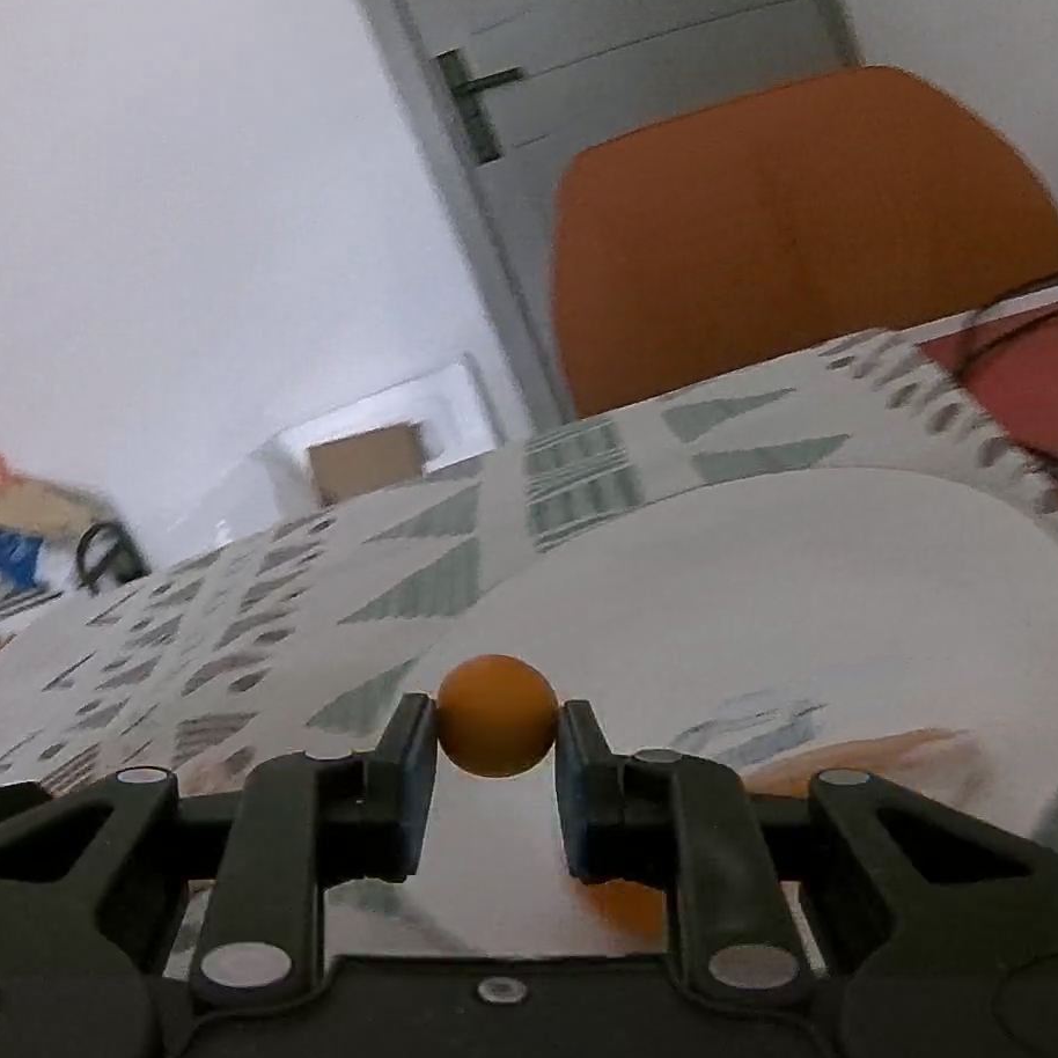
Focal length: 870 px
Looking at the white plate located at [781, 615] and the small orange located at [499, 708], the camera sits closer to the small orange.
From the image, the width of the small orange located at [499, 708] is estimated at 2 centimetres.
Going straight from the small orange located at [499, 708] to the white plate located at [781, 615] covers 18 centimetres.
